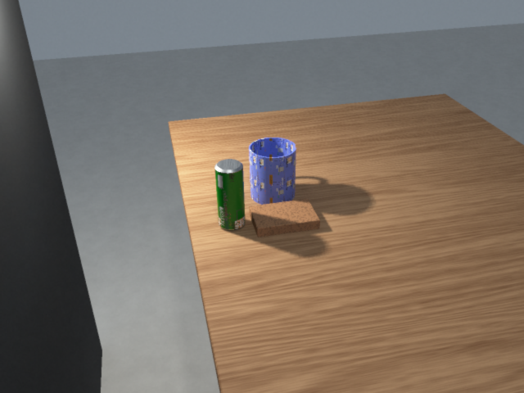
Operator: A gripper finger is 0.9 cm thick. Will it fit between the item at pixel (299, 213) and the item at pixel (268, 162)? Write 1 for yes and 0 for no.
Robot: 1
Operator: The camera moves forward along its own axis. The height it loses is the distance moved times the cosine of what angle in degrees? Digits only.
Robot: 59
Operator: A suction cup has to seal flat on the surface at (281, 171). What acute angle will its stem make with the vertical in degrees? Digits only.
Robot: 90
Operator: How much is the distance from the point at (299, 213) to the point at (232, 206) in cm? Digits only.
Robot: 13.8
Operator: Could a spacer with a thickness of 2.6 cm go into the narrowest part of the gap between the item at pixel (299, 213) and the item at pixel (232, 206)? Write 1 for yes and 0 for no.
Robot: 0
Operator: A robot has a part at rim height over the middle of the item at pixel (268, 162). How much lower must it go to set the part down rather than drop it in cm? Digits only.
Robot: 10.9
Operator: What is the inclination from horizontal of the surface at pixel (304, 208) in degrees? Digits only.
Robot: 0
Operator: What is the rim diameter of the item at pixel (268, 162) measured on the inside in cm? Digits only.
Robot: 9.3
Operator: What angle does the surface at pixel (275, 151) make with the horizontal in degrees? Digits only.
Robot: 90
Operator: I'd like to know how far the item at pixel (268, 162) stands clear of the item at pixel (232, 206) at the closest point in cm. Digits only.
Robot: 6.6
